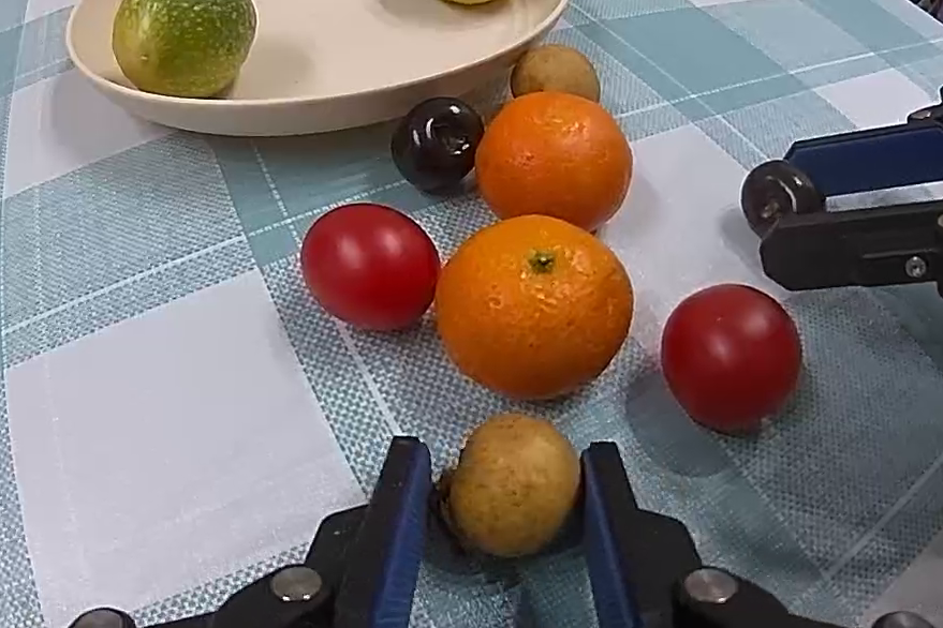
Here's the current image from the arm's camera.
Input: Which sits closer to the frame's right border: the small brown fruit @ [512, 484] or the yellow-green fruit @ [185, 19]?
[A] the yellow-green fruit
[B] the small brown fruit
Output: B
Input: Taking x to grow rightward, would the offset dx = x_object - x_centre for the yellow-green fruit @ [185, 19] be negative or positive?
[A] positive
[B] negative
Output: B
